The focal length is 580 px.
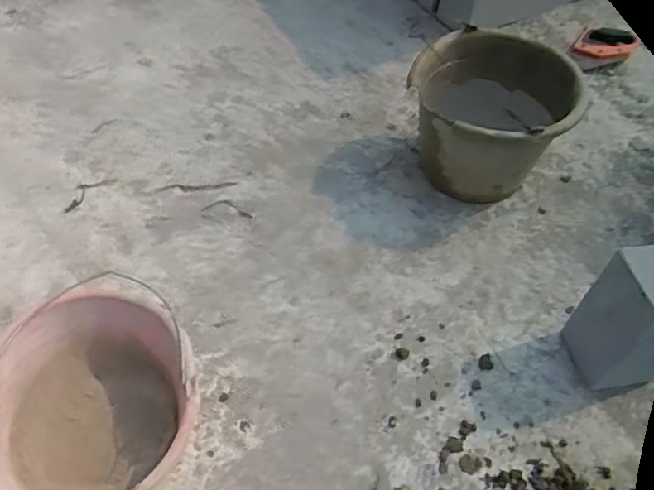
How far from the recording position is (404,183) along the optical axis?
1.049 metres

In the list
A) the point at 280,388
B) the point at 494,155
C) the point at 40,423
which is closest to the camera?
the point at 40,423

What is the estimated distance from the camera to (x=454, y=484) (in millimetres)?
723

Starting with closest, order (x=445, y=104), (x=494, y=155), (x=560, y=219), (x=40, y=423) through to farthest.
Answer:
(x=40, y=423) < (x=494, y=155) < (x=560, y=219) < (x=445, y=104)

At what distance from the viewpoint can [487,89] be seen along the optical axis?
1129 mm

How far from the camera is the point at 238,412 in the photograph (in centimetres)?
77.0

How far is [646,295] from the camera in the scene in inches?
26.91

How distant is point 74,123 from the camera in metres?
1.091

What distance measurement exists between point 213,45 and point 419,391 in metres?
0.904

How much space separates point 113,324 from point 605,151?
964mm

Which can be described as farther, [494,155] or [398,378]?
[494,155]

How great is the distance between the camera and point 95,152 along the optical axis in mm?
1052

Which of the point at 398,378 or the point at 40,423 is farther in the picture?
the point at 398,378

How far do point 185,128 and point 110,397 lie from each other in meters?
0.547

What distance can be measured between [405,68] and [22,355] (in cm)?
93.2

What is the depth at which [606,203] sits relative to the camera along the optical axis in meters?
1.057

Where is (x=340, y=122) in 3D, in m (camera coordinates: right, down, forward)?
(0.027, -0.244, 1.142)

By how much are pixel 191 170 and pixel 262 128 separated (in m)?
0.161

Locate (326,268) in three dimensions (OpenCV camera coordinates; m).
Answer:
(-0.001, 0.038, 0.922)

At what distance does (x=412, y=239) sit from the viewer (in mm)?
967

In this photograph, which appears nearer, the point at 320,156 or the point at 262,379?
the point at 262,379

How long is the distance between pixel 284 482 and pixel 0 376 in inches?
13.90

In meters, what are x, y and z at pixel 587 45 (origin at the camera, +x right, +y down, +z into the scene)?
(0.610, -0.468, 1.349)
